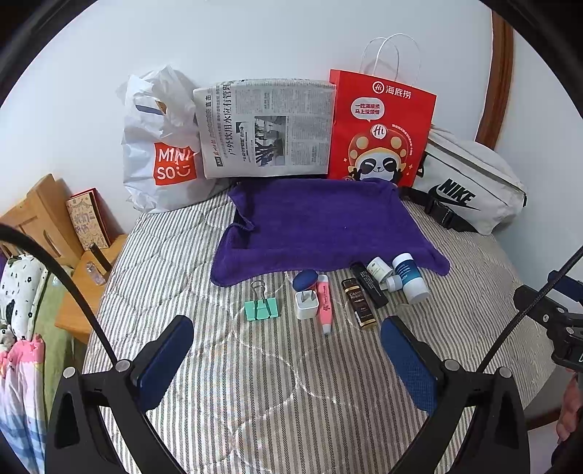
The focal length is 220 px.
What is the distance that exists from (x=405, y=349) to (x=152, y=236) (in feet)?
1.482

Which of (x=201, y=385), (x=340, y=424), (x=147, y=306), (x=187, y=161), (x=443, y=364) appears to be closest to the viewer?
(x=443, y=364)

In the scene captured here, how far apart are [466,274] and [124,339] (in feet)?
1.962

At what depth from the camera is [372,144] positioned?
1.347ft

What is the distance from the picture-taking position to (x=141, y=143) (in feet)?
1.044

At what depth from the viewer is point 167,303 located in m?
0.292

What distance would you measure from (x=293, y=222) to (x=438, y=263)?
0.275m

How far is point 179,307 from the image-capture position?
0.288 m

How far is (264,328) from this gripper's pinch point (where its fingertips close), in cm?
15.9

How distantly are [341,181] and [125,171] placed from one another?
0.464m

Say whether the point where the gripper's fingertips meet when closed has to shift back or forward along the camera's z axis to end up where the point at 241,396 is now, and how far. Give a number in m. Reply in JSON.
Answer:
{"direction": "forward", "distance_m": 0.081}

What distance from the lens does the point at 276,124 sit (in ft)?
1.251

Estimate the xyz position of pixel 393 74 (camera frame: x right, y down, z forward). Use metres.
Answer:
(0.253, -0.428, 0.363)

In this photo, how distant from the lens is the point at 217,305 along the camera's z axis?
0.965 ft

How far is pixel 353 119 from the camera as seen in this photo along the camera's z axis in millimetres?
377

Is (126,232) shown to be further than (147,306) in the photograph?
Yes

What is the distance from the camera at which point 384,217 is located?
42.8cm

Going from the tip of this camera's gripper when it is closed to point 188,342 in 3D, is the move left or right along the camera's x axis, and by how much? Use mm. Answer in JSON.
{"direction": "left", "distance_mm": 50}

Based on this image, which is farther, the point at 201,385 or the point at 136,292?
the point at 136,292

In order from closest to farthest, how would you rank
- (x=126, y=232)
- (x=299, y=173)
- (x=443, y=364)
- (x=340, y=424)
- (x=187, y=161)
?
(x=443, y=364), (x=340, y=424), (x=187, y=161), (x=299, y=173), (x=126, y=232)

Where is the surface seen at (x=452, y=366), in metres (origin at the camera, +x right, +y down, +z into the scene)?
(0.063, 0.043, 0.060)

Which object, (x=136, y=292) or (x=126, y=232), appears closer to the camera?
(x=136, y=292)

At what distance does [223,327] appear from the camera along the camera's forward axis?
27.3 centimetres

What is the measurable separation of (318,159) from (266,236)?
7.93 inches

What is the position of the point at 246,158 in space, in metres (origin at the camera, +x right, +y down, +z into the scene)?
(-0.079, -0.181, 0.397)

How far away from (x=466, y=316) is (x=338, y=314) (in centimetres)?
23.0

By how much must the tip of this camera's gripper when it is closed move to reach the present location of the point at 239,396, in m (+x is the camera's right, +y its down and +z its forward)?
(-0.054, 0.127, 0.080)
